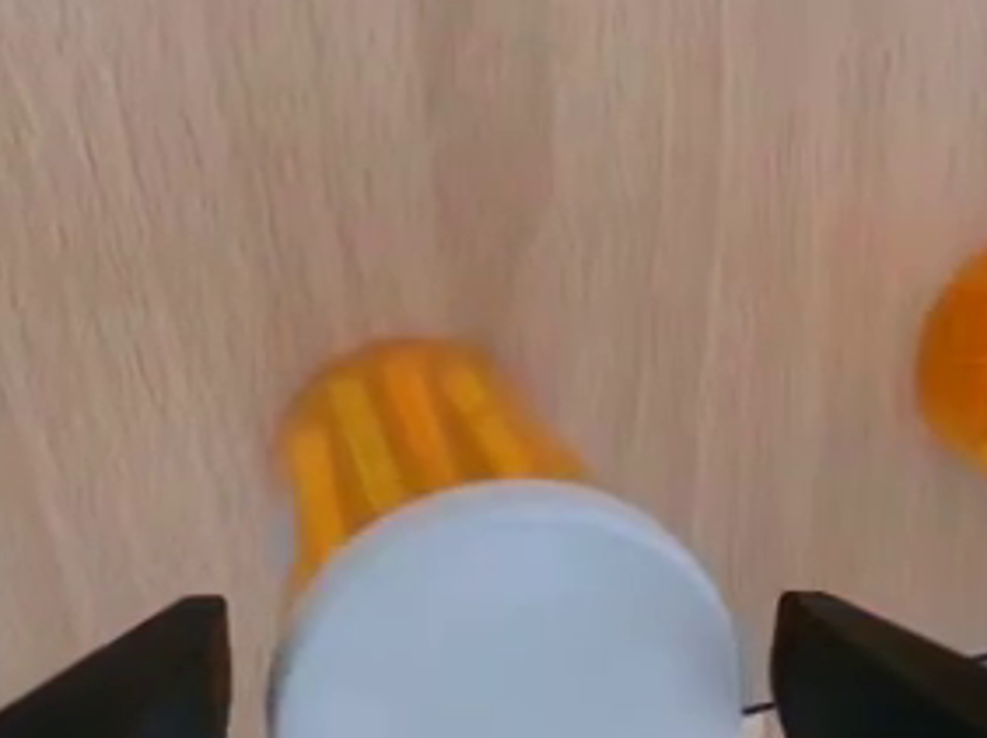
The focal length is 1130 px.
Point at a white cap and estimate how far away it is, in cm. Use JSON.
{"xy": [505, 697], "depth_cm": 9.8}
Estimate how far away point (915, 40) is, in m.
0.148
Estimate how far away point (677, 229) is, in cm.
15.3
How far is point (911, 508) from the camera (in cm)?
17.4
